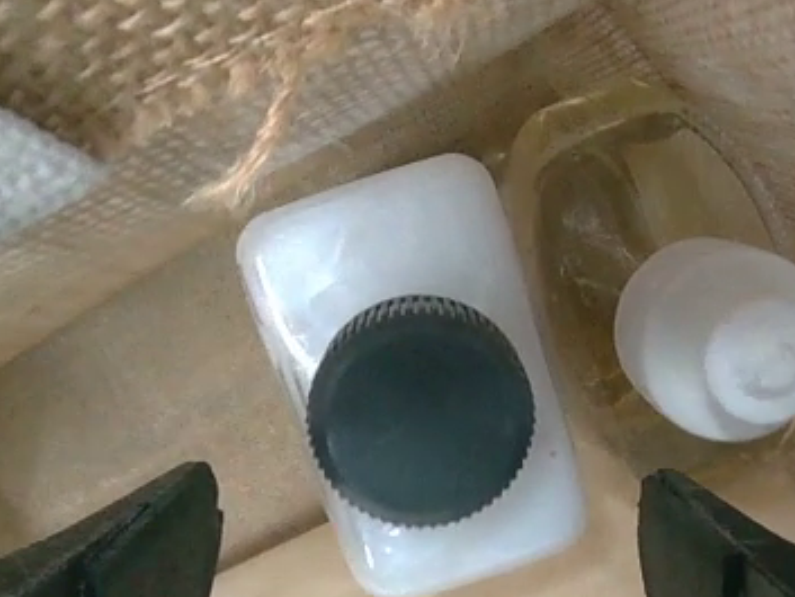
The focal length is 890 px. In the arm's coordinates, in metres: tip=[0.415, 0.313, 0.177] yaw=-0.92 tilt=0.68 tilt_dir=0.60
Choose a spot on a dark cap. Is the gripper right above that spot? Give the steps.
Dark cap: pixel (420, 415)
Where the gripper would land: (444, 472)
Offset right in the picture ≈ -0.004 m
Offset up in the picture ≈ 0.013 m
Picture right, in the arm's axes = (cos(yaw), sin(yaw)) = (cos(-0.92), sin(-0.92)) = (0.606, -0.796)
Picture up, in the arm's axes = (-sin(yaw), cos(yaw)) = (0.796, 0.606)
Move = offset right × picture right + offset up × picture up = -0.004 × (0.606, -0.796) + 0.013 × (0.796, 0.606) = (0.008, 0.011) m
New position = tip + move = (0.415, 0.313) + (0.008, 0.011) = (0.423, 0.324) m
Distance to move = √(0.008² + 0.011²) = 0.014 m
Lined up (within 0.02 m)? 0.014 < 0.02, so yes
